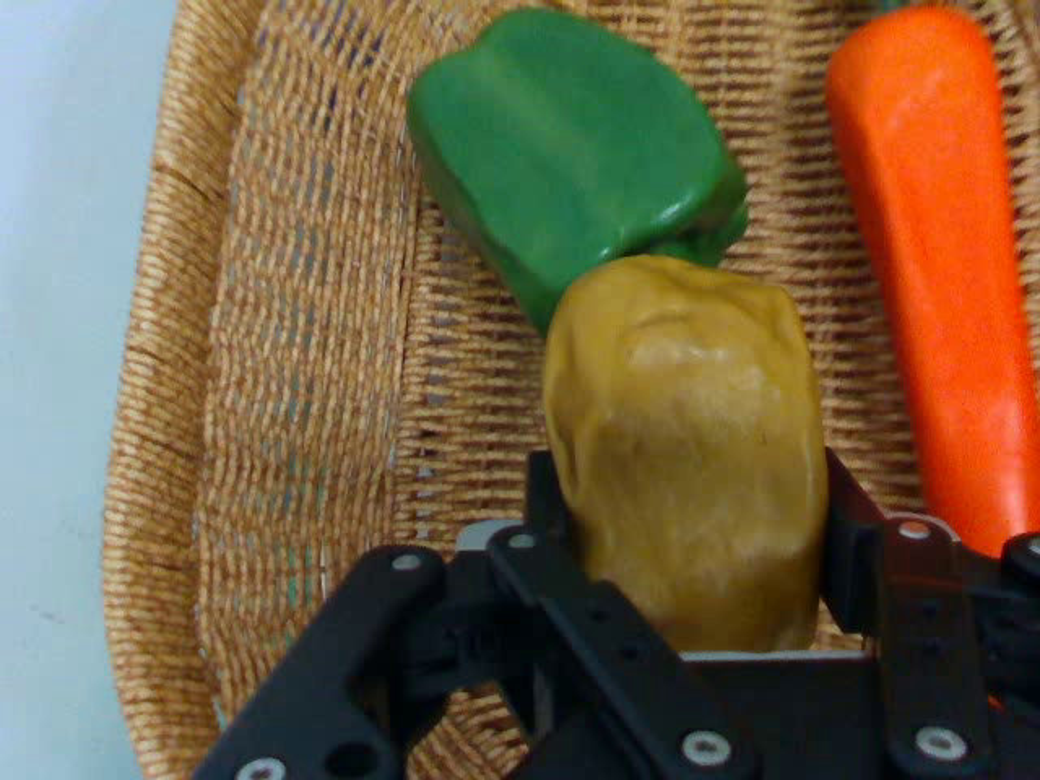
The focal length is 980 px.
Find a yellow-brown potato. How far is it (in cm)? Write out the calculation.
Position in the image: (684, 394)
Edge pixels: (558, 466), (823, 442)
Span in pixels = sqrt((823 - 558)^2 + (466 - 442)^2) = 266 px
Real span ≈ 4.5 cm
Distance = focal length * real span / span in pixels = 980 * 4.5 / 266 = 16.6 cm
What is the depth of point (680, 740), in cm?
9.2
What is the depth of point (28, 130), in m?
0.351
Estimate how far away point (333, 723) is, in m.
0.103
